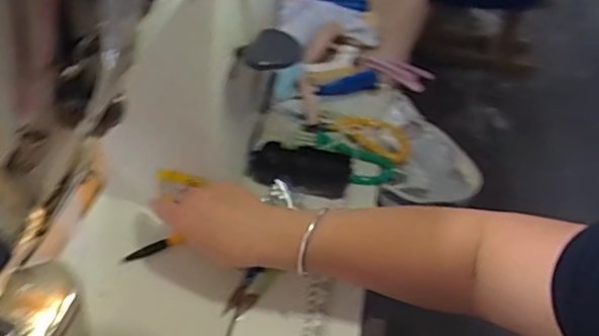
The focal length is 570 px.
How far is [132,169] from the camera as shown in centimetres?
55.6

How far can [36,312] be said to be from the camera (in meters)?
0.304

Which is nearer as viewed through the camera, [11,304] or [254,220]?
[11,304]

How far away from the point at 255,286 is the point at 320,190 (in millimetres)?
140

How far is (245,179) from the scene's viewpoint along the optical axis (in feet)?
2.095

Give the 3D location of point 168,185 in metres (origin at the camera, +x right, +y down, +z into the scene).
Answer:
(-0.132, 0.018, 0.572)

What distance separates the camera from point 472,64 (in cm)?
201.7

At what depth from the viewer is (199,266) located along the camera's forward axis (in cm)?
54.8

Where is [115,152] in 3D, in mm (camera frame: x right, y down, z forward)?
(-174, -15, 540)

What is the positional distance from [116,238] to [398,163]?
321mm

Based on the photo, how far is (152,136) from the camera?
529 mm

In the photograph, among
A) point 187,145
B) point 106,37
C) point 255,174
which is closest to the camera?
point 106,37

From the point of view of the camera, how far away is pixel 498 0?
1.823m

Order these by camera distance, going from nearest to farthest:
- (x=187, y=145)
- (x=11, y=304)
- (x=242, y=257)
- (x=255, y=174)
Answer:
(x=11, y=304), (x=242, y=257), (x=187, y=145), (x=255, y=174)

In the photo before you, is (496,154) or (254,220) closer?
(254,220)

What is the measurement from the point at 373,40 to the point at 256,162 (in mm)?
335

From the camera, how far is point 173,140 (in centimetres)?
53.7

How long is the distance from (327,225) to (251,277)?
4.40 inches

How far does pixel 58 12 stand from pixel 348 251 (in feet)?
1.083

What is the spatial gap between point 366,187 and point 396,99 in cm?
18.2

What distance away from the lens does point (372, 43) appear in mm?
871

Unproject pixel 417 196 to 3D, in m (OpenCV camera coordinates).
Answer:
(0.138, 0.034, 0.665)

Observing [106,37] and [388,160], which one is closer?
[106,37]
